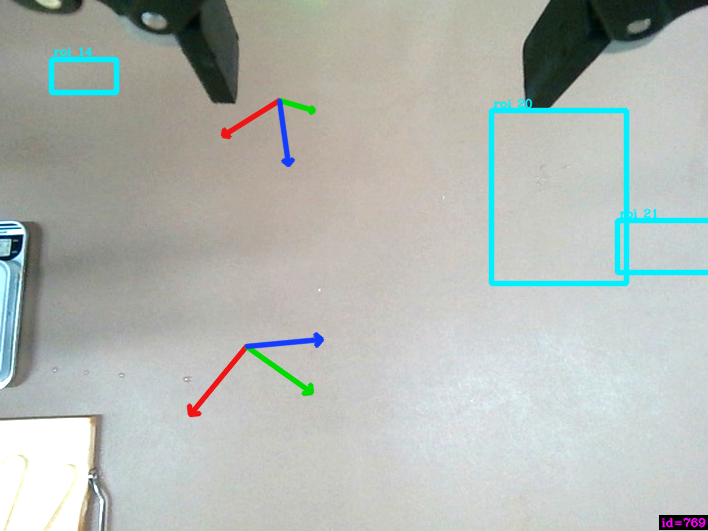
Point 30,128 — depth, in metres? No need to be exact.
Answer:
0.64
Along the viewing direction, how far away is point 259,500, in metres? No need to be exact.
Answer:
0.55
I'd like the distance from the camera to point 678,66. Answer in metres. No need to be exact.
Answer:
0.68
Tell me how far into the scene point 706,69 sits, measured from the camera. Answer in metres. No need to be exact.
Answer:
0.68
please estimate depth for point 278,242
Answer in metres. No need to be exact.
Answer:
0.62
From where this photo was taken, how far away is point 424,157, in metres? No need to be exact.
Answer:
0.64
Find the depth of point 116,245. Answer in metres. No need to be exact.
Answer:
0.61
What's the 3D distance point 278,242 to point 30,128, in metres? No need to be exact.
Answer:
0.37
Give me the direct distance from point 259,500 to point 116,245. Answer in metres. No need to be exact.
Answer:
0.35
